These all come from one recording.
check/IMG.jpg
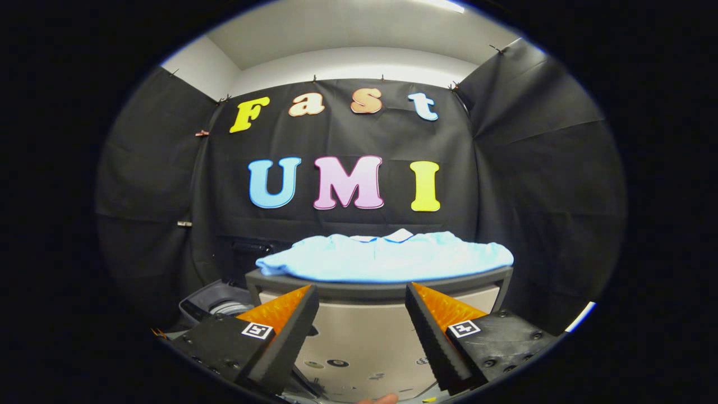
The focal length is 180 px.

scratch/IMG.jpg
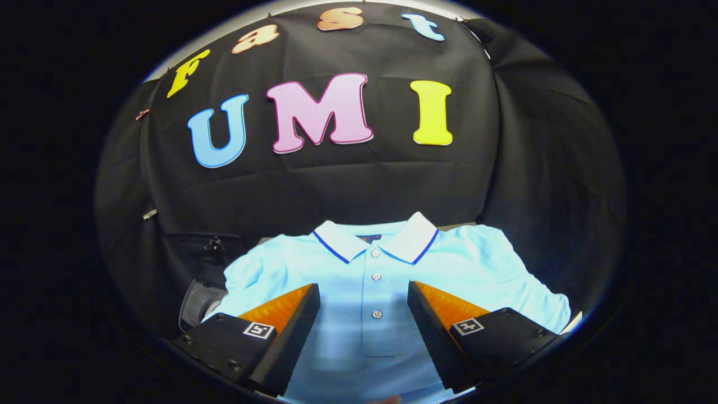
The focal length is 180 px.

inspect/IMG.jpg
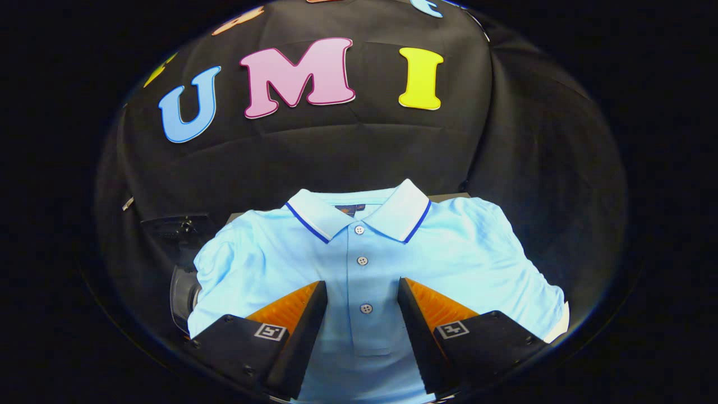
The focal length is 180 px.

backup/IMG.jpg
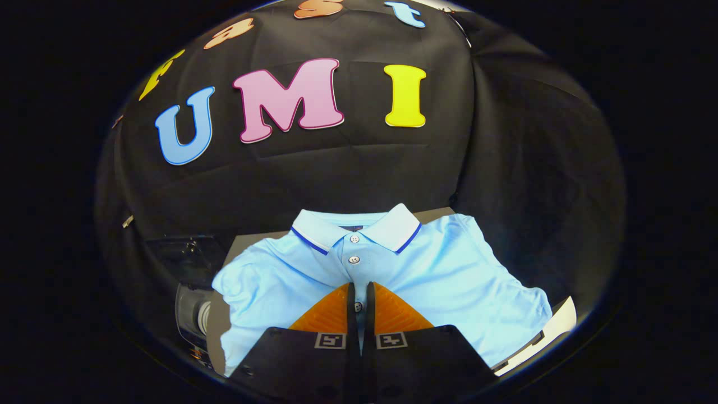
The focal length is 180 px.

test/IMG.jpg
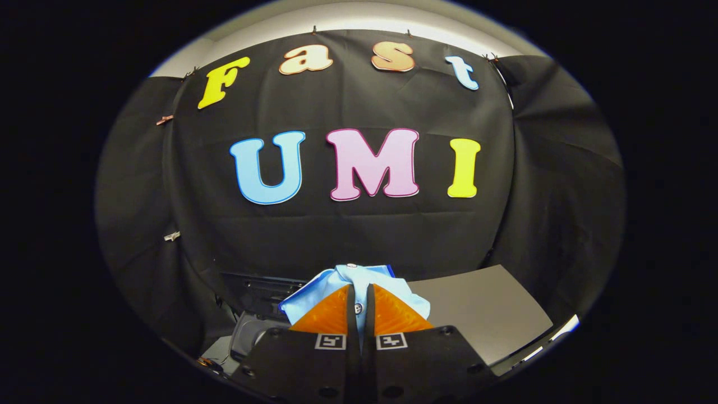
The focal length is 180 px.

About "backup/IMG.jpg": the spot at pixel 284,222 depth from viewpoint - 937 millimeters
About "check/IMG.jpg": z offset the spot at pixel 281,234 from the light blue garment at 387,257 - 787 millimeters
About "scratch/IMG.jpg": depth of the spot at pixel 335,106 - 657 millimeters
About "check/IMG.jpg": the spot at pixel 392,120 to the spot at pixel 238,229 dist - 1520 millimeters
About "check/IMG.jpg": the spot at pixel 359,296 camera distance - 257 millimeters
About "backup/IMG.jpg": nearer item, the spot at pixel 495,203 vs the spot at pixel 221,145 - The spot at pixel 221,145
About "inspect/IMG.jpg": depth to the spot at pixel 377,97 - 617 millimeters
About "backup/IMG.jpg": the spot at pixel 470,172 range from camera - 953 millimeters
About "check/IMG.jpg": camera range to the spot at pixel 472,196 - 1210 millimeters
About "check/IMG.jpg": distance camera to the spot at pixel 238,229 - 1144 millimeters
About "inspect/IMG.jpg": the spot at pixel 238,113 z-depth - 512 millimeters
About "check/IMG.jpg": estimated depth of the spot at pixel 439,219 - 1209 millimeters
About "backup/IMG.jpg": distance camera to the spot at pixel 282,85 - 510 millimeters
